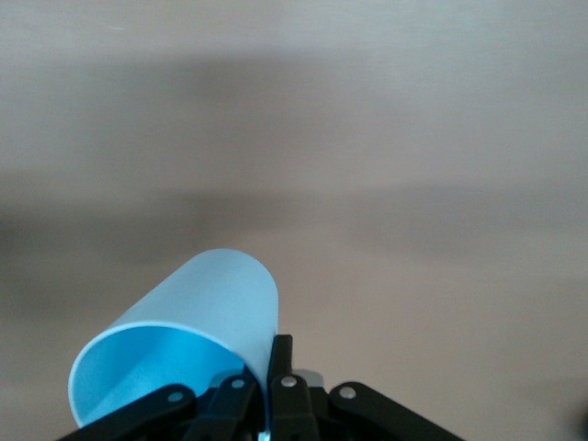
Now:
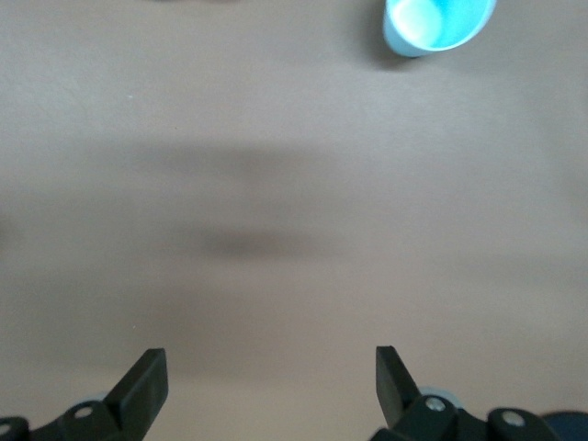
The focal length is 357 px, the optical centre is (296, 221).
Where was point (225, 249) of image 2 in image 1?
[271, 228]
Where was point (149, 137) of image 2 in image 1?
[154, 90]
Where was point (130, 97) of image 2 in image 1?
[118, 33]
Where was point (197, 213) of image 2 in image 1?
[232, 187]
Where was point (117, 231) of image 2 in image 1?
[132, 217]
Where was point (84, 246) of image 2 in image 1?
[94, 238]
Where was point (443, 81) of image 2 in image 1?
out of view
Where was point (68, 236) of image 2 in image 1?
[73, 227]
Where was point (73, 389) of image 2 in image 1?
hidden
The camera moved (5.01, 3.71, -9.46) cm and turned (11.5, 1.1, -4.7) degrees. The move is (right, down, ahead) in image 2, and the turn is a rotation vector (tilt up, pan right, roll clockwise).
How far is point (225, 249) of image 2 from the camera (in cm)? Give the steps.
In image 1: (271, 228)
Lens distortion: small
Corrected for the turn = (271, 228) rotated by (-11.5, -1.1, 4.7) degrees = (260, 298)
Parallax in y = 298 - 249 = 49 px
Pixels from centre = 298 - 221 = 77 px
Depth = (focal length × move down - pixels from centre × move ahead) / parallax = (357 × 3.71 - 77 × (-9.46)) / 49 = (1324.47 - (-728.42)) / 49 = 2052.89 / 49 = 41.9 cm
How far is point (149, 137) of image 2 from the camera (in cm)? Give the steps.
In image 1: (154, 90)
Lens distortion: small
Corrected for the turn = (154, 90) rotated by (-11.5, -1.1, 4.7) degrees = (162, 155)
Parallax in y = 155 - 137 = 18 px
Pixels from centre = 155 - 221 = -66 px
Depth = (focal length × move down - pixels from centre × move ahead) / parallax = (357 × 3.71 - (-66) × (-9.46)) / 18 = (1324.47 - 624.36) / 18 = 700.11 / 18 = 38.9 cm
